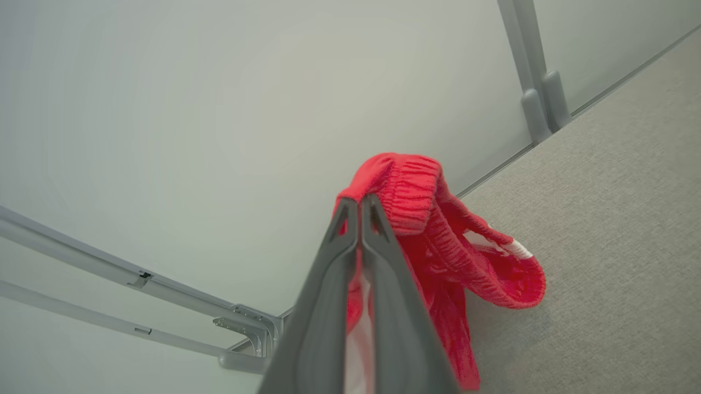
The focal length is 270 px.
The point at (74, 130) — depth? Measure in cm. 43.4 centimeters.
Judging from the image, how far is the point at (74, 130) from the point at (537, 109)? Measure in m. 0.927 meters.
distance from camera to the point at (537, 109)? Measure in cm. 61.4 centimeters.
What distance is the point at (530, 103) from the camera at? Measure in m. 0.609 meters.
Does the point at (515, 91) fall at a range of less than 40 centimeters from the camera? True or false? False.
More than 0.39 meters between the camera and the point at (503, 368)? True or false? False.
